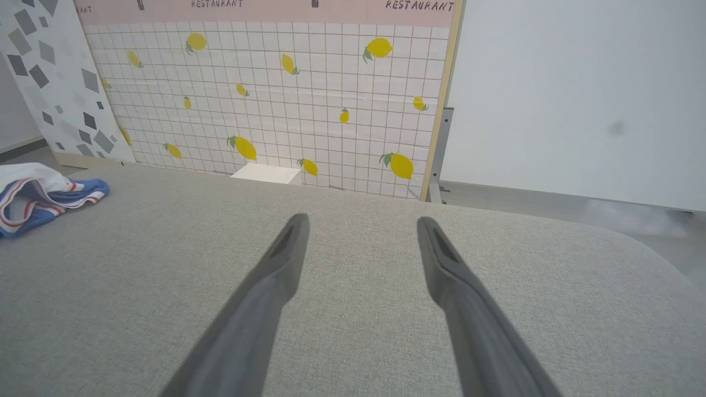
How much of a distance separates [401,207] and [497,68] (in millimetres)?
737

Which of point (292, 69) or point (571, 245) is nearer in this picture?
point (571, 245)

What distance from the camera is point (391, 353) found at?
0.228 meters

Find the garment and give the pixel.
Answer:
(38, 202)

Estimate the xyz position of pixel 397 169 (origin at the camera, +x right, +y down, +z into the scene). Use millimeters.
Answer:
(150, -97, 937)

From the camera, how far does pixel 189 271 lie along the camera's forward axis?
29.3 centimetres

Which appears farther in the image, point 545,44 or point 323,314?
point 545,44

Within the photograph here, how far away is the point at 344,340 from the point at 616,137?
118.0 centimetres

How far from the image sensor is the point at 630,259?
1.146ft

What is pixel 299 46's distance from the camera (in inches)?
31.47

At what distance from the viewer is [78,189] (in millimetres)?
390

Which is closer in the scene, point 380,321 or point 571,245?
point 380,321

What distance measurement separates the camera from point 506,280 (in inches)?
11.83

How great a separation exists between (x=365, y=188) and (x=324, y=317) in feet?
2.473

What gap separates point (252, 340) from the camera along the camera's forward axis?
0.209 feet

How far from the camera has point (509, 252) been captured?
0.343m

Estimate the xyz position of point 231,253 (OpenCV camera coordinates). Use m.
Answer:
(-0.145, 0.067, 0.318)

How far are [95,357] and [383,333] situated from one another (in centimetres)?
24.5
